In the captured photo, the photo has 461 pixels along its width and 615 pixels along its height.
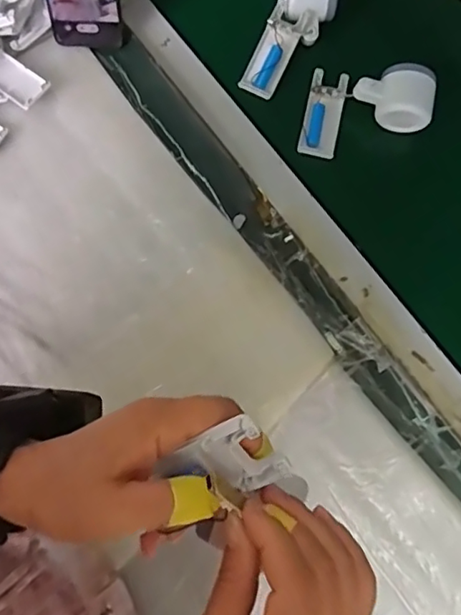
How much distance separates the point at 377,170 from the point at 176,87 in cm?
39.6

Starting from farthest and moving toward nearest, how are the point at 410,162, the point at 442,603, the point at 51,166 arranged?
the point at 410,162
the point at 51,166
the point at 442,603

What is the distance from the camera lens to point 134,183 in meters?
0.562

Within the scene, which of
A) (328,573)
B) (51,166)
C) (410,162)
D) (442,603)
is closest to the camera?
(328,573)

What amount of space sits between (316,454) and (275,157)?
0.306m

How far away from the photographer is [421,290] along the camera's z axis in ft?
2.856

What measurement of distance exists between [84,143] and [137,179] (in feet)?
0.228

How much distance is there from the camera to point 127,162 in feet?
1.841

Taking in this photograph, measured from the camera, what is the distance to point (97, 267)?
22.13 inches

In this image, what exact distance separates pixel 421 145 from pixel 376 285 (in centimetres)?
37.1

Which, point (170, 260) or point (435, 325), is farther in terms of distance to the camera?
point (435, 325)

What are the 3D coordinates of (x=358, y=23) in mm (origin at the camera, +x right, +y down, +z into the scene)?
(177, -394, 713)

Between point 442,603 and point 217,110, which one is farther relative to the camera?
point 217,110

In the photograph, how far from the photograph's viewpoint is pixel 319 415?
1.773 feet

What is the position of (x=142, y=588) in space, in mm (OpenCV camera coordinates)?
(-81, 255, 541)

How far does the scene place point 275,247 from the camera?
22.22 inches

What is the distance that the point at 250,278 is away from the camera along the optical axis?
0.545m

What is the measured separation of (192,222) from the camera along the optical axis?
556 millimetres

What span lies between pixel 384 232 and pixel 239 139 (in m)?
0.381

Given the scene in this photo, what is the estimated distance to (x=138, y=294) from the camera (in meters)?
0.556

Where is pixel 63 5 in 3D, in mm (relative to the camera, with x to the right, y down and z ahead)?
(-177, -319, 542)

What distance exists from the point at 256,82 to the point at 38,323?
34.7 cm

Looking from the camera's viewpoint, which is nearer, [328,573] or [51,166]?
[328,573]
